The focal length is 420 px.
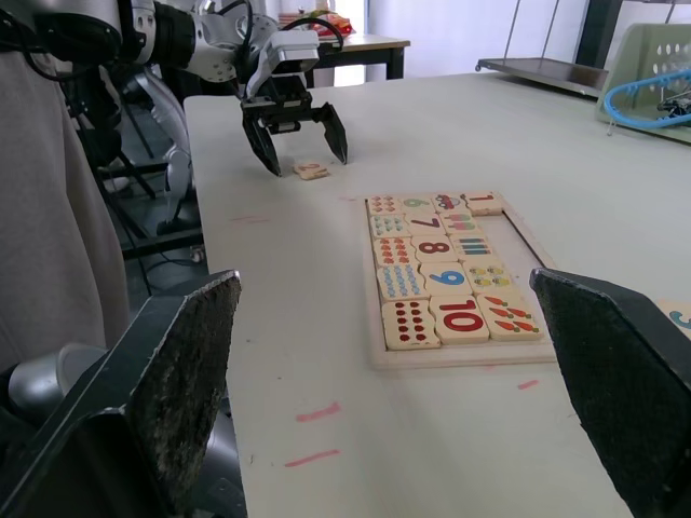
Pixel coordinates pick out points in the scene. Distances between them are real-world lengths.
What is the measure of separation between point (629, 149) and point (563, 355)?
474 millimetres

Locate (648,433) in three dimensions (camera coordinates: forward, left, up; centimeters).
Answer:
(6.4, -4.6, -2.7)

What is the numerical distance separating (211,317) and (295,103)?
394mm

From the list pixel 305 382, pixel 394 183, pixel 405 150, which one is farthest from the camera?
pixel 405 150

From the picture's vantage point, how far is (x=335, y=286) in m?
0.275

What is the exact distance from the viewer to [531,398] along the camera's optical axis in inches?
7.69

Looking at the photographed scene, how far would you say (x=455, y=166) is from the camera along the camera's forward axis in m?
0.437

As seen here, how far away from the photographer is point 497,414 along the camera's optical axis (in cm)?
18.9

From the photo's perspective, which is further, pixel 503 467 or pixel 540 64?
pixel 540 64

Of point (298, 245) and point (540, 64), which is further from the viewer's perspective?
point (540, 64)

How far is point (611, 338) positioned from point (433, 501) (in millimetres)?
116

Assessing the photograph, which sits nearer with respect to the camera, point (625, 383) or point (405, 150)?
point (625, 383)

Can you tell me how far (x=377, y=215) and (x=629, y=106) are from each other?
41.2cm

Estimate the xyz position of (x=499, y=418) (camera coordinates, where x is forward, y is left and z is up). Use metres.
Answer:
(0.187, -0.069, -0.072)

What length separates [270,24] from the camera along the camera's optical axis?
43.2 cm

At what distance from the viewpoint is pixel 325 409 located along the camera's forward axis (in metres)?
0.196

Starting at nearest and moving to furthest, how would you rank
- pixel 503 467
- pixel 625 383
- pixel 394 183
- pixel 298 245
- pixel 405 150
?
pixel 625 383
pixel 503 467
pixel 298 245
pixel 394 183
pixel 405 150

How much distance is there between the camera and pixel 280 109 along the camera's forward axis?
43.5 cm

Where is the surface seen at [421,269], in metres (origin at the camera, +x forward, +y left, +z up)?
(0.280, -0.051, -0.008)

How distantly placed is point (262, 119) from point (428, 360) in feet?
1.044

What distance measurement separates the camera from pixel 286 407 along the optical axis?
19.8cm

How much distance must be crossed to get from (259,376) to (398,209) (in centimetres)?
19.3

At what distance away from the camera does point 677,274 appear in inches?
10.52
